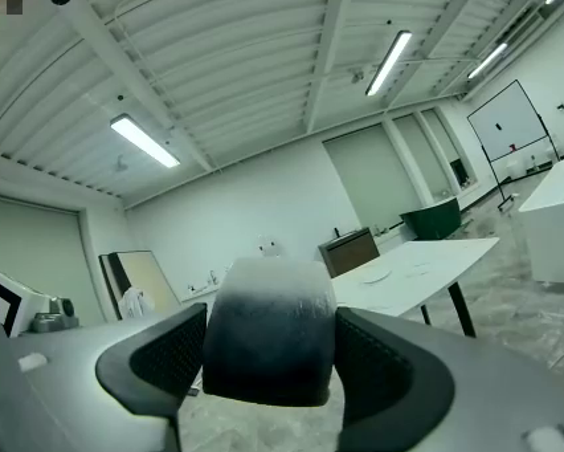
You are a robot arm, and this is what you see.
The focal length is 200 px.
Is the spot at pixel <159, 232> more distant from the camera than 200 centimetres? yes
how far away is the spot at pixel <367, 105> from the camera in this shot 352.4 centimetres
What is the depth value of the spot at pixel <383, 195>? 378.1 centimetres
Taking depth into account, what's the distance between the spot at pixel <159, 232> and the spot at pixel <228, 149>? 203.7 centimetres
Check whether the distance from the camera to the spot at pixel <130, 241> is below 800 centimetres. yes
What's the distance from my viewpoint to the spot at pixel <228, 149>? 329.1 centimetres
